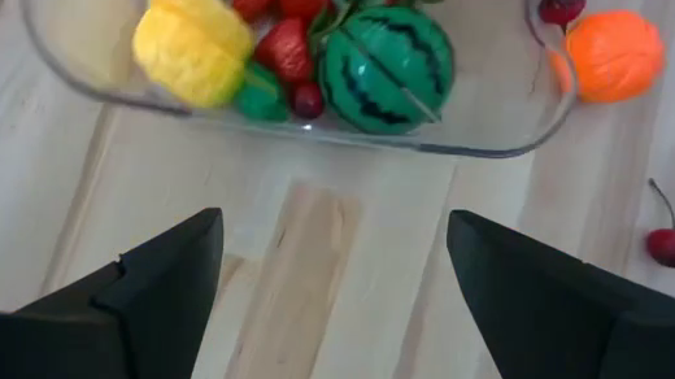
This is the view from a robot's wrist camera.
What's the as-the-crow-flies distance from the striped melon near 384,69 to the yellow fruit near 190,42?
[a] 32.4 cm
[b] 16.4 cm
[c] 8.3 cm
[c] 8.3 cm
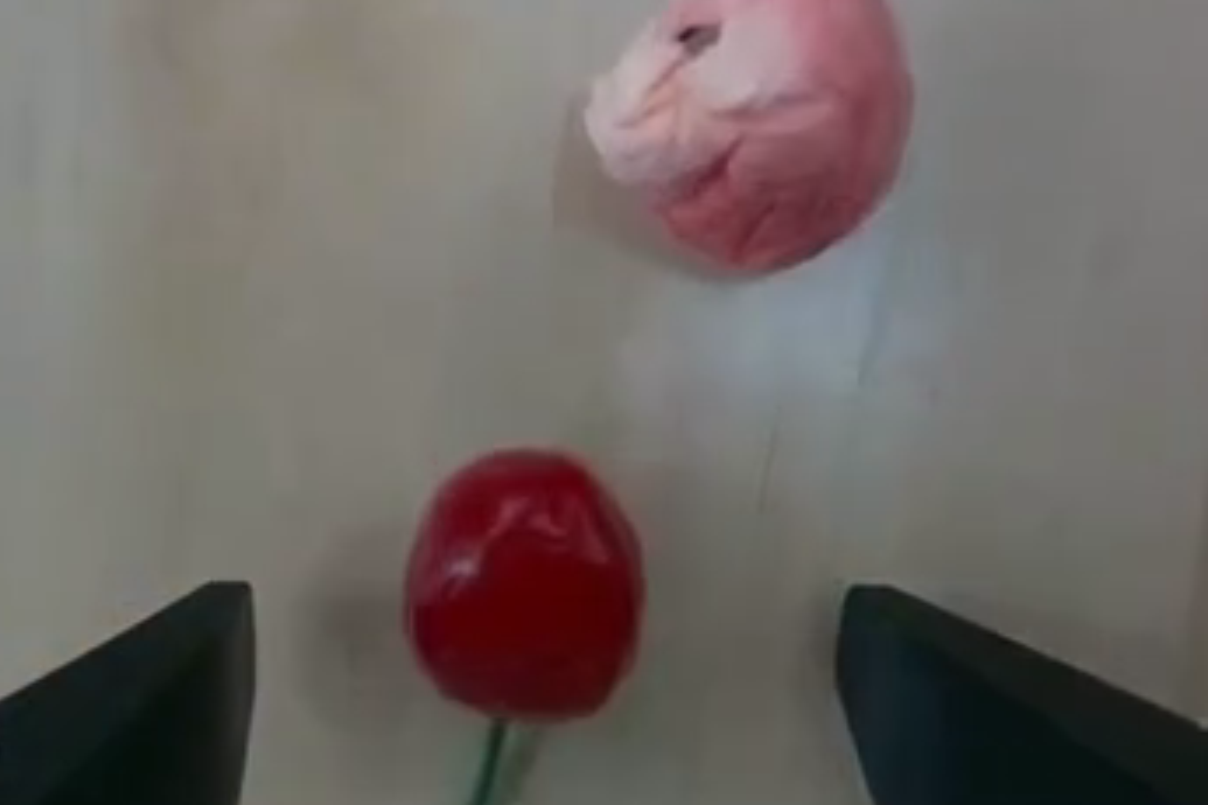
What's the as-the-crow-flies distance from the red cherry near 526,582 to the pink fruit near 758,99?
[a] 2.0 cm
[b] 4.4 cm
[b] 4.4 cm
